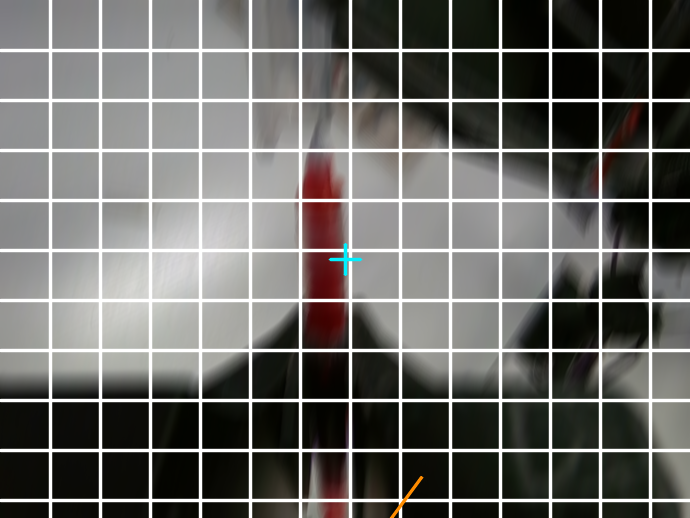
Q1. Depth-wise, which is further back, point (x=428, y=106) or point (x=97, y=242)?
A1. Point (x=97, y=242).

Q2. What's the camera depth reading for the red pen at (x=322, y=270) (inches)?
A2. 3.6 inches.

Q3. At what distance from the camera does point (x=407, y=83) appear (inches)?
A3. 3.6 inches.

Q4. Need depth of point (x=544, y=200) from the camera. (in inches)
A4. 27.0 inches.

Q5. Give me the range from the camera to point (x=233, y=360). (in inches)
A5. 14.0 inches.

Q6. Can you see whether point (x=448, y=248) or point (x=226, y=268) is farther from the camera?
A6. Point (x=448, y=248).

